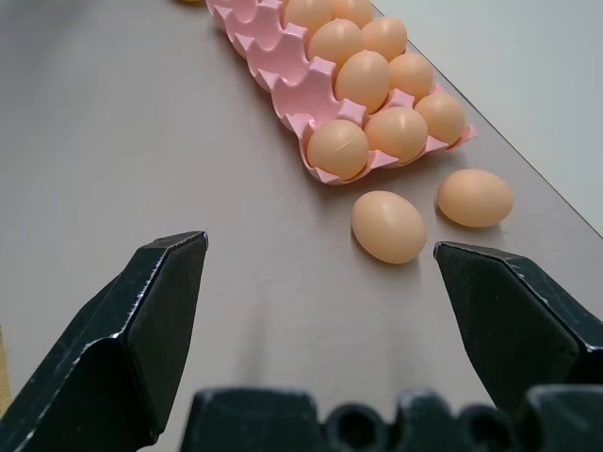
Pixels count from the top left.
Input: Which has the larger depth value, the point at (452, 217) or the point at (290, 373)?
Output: the point at (452, 217)
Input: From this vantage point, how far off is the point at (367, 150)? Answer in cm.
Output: 23.3 cm
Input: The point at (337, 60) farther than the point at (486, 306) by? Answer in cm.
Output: 19.9 cm
